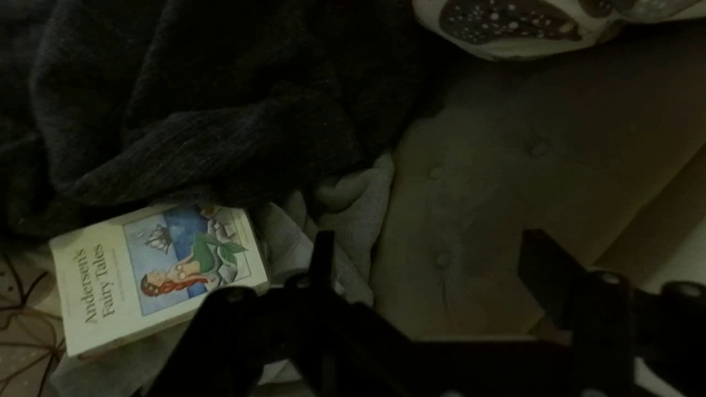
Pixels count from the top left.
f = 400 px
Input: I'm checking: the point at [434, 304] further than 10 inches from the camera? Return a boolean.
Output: true
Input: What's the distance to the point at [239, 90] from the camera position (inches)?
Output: 14.0
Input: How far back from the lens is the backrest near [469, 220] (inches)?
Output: 15.4
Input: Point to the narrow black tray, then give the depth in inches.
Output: no narrow black tray in view
